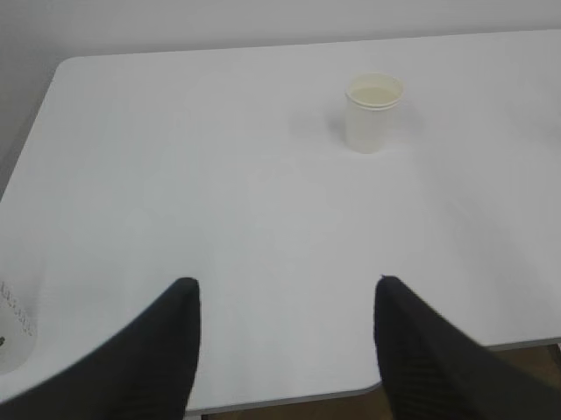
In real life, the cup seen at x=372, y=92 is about 0.104 m long.
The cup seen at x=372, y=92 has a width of 0.058 m.
